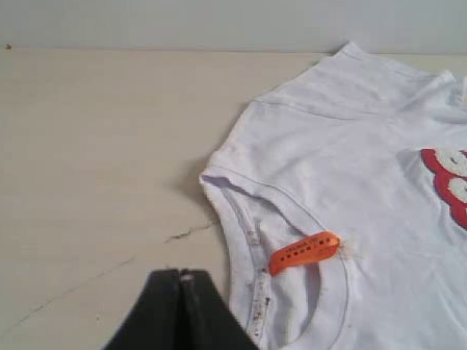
Reading the scene right to left like a line of text, which comes first, the thin crack or the orange neck tag located at column 304, row 252?
=> the orange neck tag
If someone behind the camera can't find the orange neck tag located at column 304, row 252, should I say check to the left or right of the thin crack?
=> right
In a right-to-left scan of the image, is the collar met after or before the midpoint?
=> before
Moving the collar which way, left or right, would make it less off-centre in the picture?
=> left
